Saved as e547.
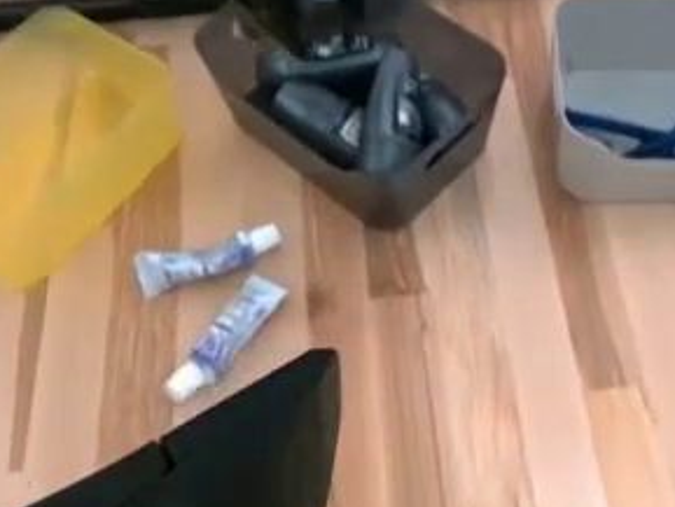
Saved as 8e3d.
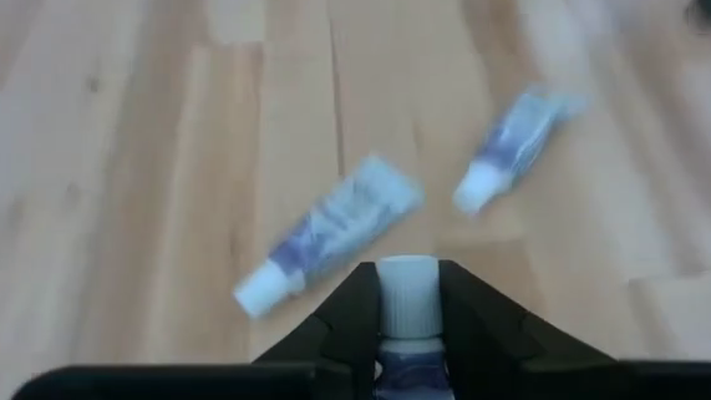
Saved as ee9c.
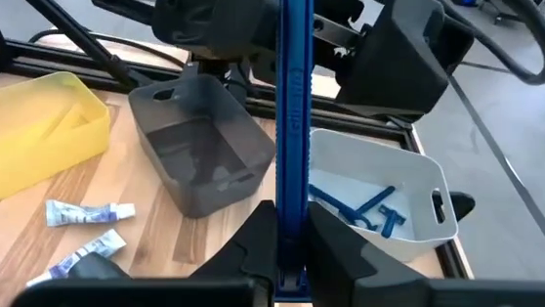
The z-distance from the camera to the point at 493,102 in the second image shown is 239 millimetres.
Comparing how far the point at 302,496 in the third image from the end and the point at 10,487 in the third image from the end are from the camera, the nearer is the point at 302,496 in the third image from the end.
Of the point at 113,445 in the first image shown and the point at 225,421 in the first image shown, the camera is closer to the point at 225,421 in the first image shown.
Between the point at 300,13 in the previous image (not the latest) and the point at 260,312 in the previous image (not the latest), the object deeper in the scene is the point at 300,13 in the previous image (not the latest).
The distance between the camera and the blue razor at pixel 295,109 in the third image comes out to 87 millimetres.
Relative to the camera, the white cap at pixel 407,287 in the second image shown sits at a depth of 94 millimetres.
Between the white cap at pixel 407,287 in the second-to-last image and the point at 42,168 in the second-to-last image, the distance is 224 millimetres.
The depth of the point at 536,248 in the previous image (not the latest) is 196 millimetres.
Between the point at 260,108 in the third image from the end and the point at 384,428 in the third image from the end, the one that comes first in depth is the point at 384,428 in the third image from the end.
